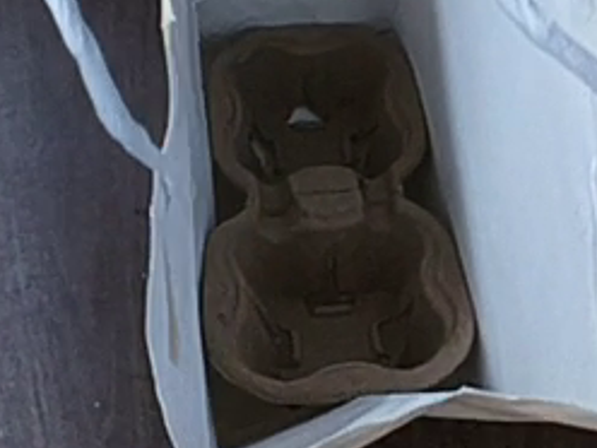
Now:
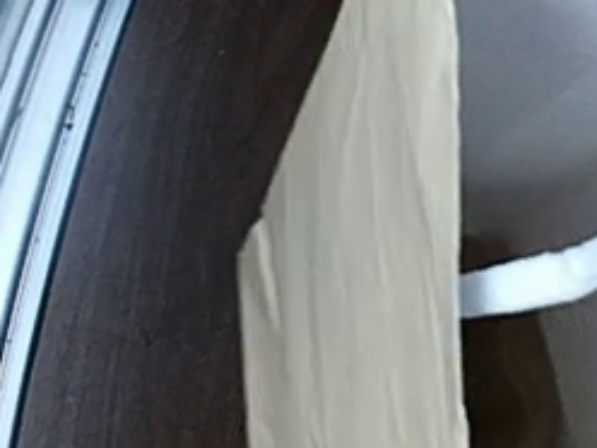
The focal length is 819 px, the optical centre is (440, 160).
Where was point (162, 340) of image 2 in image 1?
[40, 153]
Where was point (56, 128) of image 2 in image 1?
out of view
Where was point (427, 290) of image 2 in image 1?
moved
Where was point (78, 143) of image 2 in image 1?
out of view
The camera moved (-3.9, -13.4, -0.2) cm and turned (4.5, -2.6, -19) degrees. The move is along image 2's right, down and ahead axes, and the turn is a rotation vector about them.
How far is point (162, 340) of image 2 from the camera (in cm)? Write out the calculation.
In image 1: (40, 153)
Lens distortion: too large to triangulate
Estimated depth ≈ 41.1 cm
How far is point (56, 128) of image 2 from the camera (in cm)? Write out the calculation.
In image 1: out of view, so can't triangulate
Estimated depth ≈ 42.1 cm
